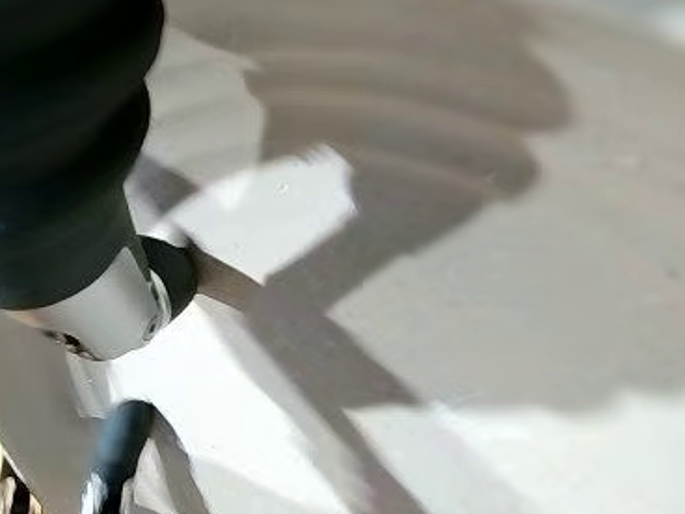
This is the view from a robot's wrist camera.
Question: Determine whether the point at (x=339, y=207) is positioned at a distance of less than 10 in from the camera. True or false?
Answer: true

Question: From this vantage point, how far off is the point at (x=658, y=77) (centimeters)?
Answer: Approximately 7.7 cm.

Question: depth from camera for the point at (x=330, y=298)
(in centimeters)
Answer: The depth is 12.7 cm.

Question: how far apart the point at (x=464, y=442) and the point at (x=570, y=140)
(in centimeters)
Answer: I'd say 6.8 cm.

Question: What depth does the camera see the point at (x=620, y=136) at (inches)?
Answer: Estimated at 3.6 in.

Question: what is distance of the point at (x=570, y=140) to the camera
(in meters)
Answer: The point at (x=570, y=140) sits about 0.094 m away.

